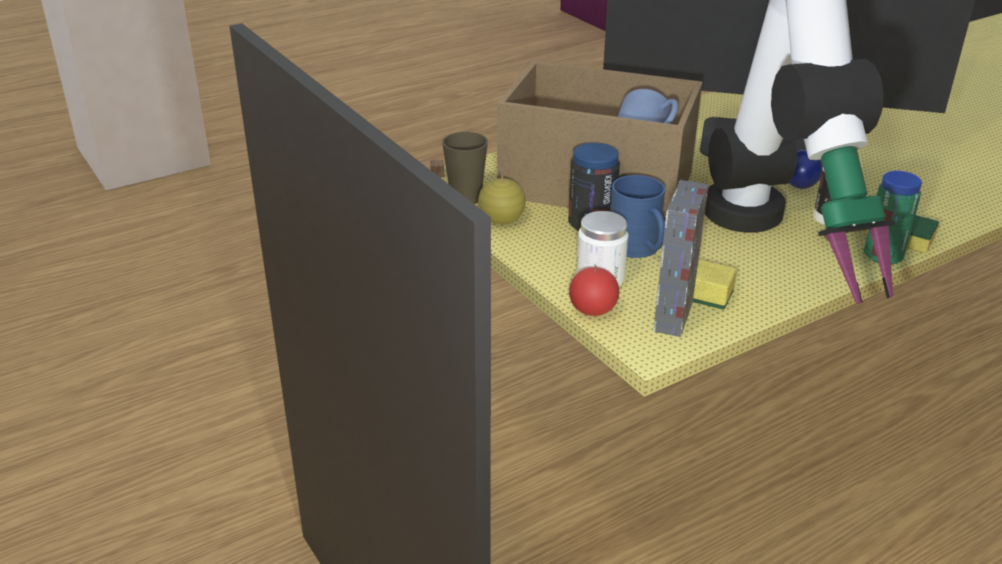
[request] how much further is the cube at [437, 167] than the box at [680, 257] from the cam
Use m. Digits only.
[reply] 0.45
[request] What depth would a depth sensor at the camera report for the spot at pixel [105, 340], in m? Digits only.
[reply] 2.63
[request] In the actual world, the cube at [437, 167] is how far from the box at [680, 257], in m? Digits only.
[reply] 0.59
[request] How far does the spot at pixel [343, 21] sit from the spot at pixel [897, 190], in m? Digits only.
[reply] 3.73
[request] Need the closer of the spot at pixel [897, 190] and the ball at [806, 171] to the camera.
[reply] spot at pixel [897, 190]
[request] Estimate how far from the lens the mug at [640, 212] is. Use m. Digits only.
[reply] 1.50
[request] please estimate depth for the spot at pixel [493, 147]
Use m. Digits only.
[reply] 3.63
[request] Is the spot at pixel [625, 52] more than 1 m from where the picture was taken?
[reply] Yes
